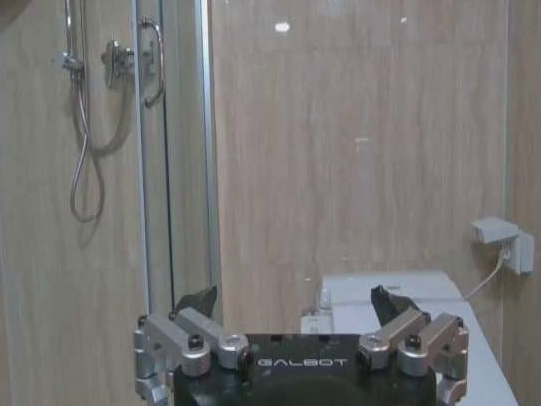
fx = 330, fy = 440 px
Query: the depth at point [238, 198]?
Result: 1.20 metres
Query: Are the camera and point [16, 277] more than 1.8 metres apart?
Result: nope
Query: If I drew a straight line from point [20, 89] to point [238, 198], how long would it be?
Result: 0.91 metres
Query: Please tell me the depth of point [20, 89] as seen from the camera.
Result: 1.28 metres
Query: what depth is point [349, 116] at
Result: 1.17 metres
